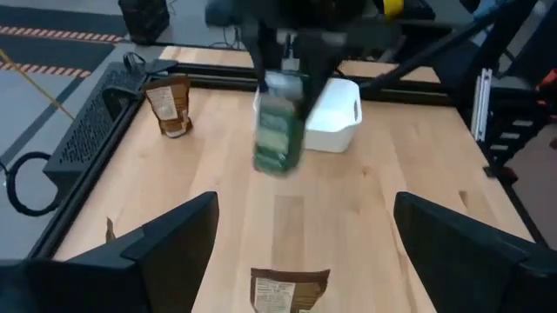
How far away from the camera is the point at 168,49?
2.503 ft

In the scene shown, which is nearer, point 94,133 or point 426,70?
point 426,70

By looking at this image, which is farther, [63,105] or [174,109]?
[63,105]

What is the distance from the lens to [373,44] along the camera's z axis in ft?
0.695

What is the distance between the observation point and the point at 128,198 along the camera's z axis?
1.476 feet

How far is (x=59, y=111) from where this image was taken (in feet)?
5.842

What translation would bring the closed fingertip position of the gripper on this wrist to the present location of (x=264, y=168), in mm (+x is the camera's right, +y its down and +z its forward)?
(-28, -10, 194)

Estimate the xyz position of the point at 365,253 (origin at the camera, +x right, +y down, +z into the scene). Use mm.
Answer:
(124, 139, 415)

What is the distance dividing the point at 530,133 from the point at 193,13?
2.950m

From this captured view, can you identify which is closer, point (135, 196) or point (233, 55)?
point (135, 196)

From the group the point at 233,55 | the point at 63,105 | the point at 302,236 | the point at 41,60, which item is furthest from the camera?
the point at 41,60

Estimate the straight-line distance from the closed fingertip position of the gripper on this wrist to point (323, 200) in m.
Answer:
0.371

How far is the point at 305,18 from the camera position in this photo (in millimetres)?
240

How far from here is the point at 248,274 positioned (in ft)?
1.261

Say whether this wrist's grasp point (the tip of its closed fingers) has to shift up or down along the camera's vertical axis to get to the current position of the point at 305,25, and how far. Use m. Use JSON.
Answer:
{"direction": "up", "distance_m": 0.136}

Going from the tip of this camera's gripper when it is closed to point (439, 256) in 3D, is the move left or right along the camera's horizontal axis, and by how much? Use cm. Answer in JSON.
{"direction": "right", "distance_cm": 3.6}

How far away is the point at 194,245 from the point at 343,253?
1.204 feet

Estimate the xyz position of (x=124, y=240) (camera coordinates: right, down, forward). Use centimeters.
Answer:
(-3.7, 1.9, 6.7)

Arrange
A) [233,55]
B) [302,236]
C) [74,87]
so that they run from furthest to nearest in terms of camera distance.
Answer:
[74,87]
[233,55]
[302,236]

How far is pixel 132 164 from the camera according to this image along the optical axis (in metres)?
0.494

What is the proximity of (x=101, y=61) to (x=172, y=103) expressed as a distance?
2.182 metres

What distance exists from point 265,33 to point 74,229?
39.0cm

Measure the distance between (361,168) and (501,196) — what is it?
25.3 centimetres

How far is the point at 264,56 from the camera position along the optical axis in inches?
10.67

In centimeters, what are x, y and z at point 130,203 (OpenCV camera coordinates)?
(-23.8, 7.0, 44.3)

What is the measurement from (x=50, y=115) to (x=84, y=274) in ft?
7.362

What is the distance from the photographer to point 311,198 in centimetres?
47.3
